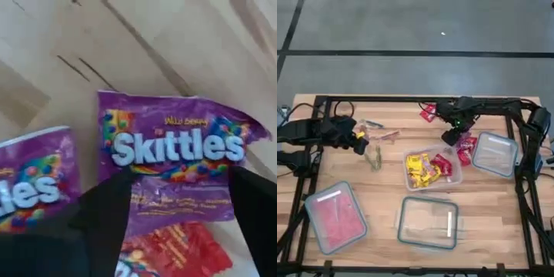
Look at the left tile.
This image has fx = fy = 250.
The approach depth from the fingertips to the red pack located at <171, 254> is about 0.007 meters.
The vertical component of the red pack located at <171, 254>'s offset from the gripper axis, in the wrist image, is 0.048 meters down.
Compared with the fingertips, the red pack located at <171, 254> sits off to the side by 0.004 meters left.
